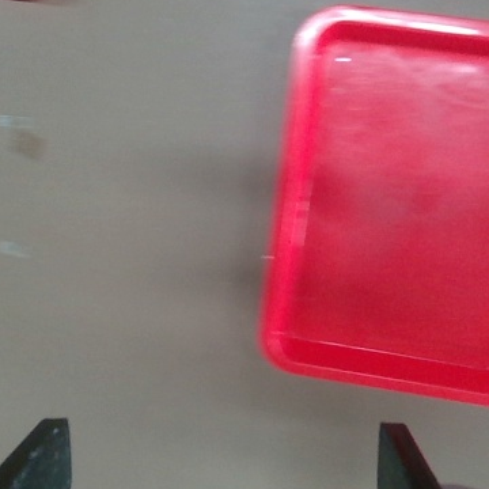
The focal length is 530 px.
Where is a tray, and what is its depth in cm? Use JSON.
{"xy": [453, 144], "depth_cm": 46.0}
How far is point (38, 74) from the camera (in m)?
0.491
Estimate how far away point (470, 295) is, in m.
0.496
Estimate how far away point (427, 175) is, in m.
0.470
